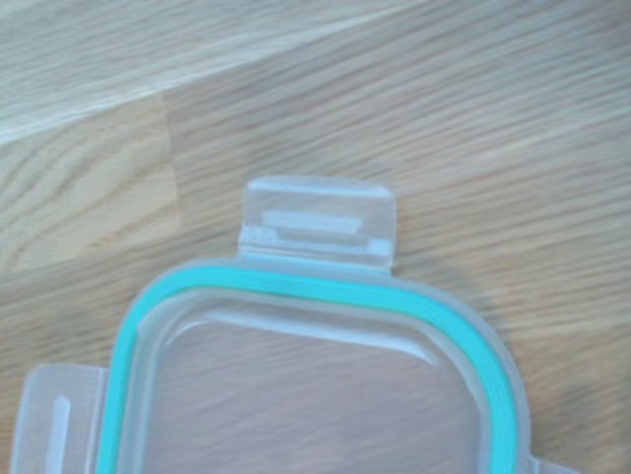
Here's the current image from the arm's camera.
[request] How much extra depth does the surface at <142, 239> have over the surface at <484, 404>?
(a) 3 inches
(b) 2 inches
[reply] b
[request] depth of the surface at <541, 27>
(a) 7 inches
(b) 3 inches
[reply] a
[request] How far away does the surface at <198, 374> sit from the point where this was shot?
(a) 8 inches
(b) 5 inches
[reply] a
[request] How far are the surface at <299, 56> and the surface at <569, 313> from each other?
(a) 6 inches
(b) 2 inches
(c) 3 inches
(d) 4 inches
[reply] d
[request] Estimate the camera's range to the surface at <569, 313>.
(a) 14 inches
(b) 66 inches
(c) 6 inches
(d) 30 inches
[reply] c
